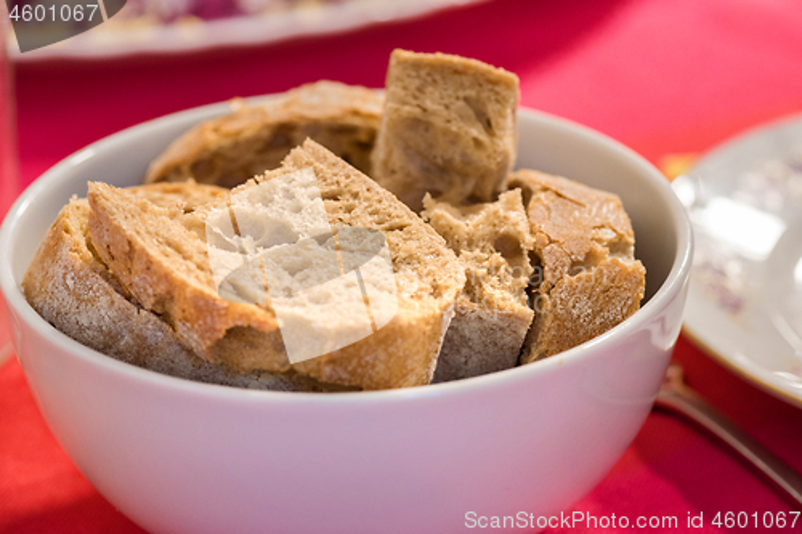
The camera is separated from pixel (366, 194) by 0.270 m.
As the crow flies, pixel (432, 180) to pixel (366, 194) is 0.041 m.
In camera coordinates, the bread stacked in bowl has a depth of 0.259 m.
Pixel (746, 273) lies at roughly 0.361 m from the camera.
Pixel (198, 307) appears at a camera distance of 0.235 m.
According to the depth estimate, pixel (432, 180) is 0.308 m from the camera.
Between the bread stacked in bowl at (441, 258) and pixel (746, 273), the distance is 0.142 m.
